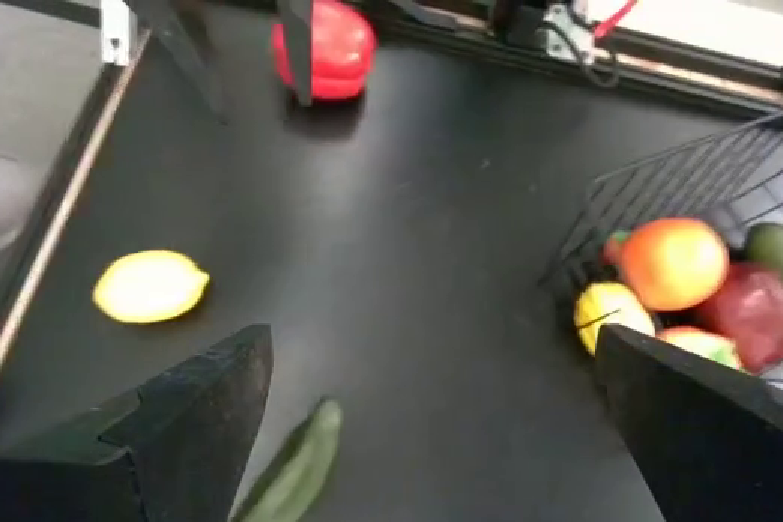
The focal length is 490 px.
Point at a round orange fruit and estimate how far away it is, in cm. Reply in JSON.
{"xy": [675, 256], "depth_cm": 36.3}
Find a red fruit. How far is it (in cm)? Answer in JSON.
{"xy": [749, 313], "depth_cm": 37.6}
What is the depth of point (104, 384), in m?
0.347
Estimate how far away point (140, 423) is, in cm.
6.5
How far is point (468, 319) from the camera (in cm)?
40.9
